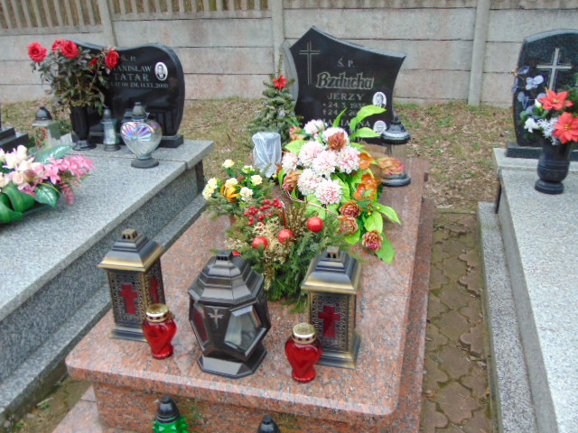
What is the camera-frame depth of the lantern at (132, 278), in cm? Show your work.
Opposite edges: (130, 228), (134, 340)
Real size across the line of sight ~ 32.6 cm
Apparent size = sqrt((134 - 130)**2 + (340 - 228)**2) = 112 px
Focal length ~ 580 px
Depth = focal length * real size / apparent size = 580 * 32.6 / 112 = 168.8 cm
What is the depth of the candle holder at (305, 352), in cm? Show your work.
Opposite edges: (295, 324), (312, 380)
Real size across the line of sight ~ 15.2 cm
Apparent size = sqrt((312 - 295)**2 + (380 - 324)**2) = 59 px
Depth = focal length * real size / apparent size = 580 * 15.2 / 59 = 149.4 cm
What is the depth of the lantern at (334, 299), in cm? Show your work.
Opposite edges: (331, 246), (330, 365)
Real size across the line of sight ~ 32.5 cm
Apparent size = sqrt((331 - 330)**2 + (365 - 246)**2) = 119 px
Depth = focal length * real size / apparent size = 580 * 32.5 / 119 = 158.4 cm
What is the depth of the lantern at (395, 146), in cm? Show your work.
Opposite edges: (395, 114), (396, 187)
Real size across the line of sight ~ 34.6 cm
Apparent size = sqrt((396 - 395)**2 + (187 - 114)**2) = 73 px
Depth = focal length * real size / apparent size = 580 * 34.6 / 73 = 274.9 cm
